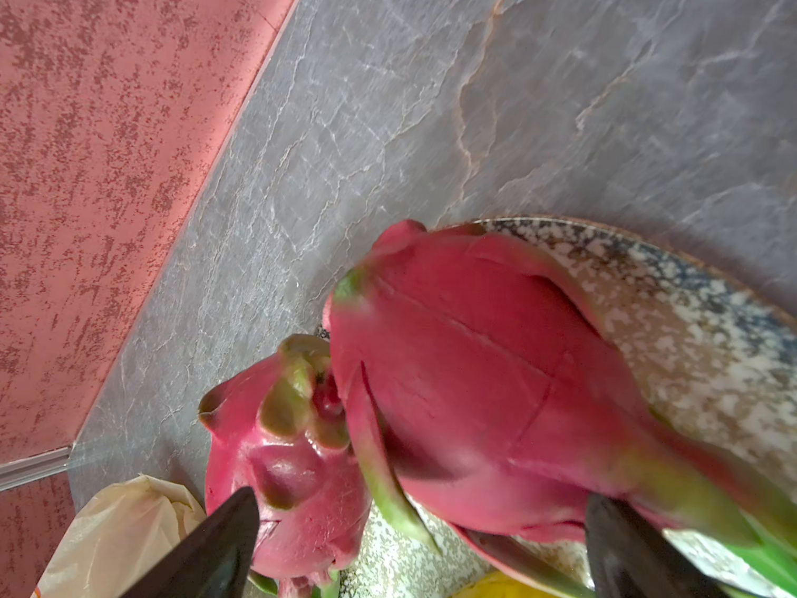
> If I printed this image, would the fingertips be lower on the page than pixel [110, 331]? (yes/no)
Yes.
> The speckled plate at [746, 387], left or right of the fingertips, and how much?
4.2 in right, roughly.
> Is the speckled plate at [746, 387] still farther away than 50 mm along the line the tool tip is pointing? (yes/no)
no
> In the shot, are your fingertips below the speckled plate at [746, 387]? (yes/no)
Yes.
